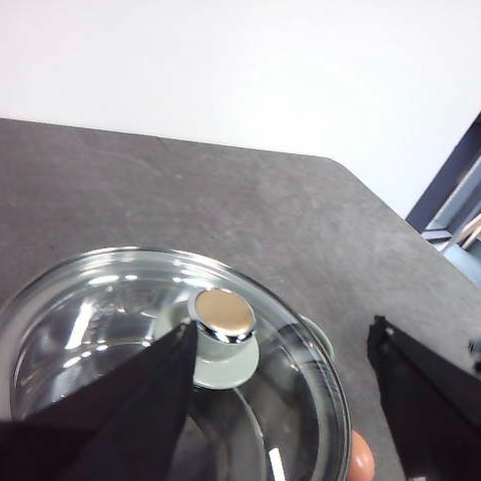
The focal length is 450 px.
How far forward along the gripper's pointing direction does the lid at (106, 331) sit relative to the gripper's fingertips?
7.7 inches from the fingertips.
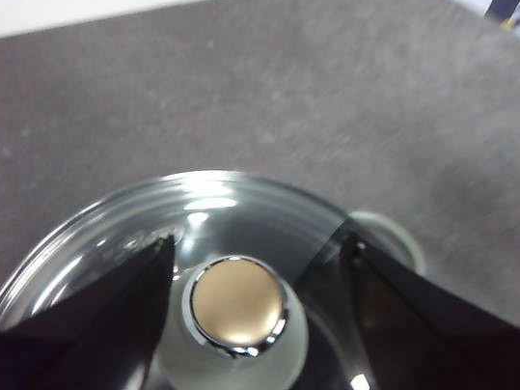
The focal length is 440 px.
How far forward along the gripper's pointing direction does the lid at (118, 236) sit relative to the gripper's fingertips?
4.9 inches from the fingertips.
